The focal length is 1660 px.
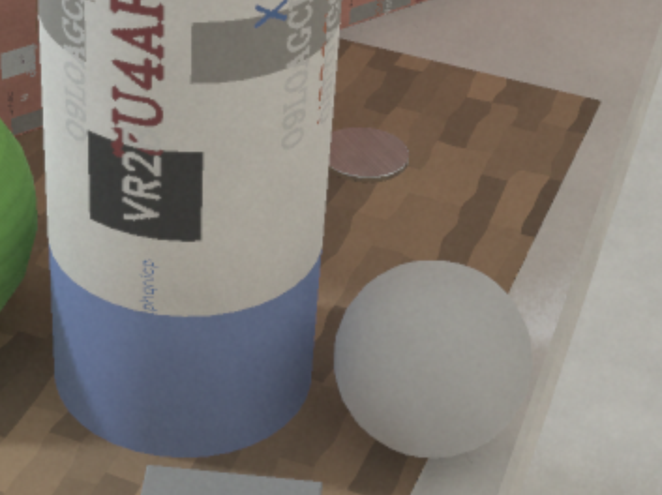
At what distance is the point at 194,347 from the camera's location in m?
0.344

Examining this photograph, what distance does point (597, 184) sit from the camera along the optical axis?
0.461m

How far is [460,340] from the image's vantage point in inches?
13.45

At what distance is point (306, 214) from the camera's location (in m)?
0.341

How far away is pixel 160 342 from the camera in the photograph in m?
0.343

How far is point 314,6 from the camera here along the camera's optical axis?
0.309 metres

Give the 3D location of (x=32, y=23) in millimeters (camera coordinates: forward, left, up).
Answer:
(442, 80, 60)

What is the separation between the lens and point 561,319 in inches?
16.26

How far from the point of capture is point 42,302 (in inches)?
15.82

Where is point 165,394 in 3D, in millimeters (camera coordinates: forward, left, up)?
(351, 35, -31)

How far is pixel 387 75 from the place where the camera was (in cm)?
49.9
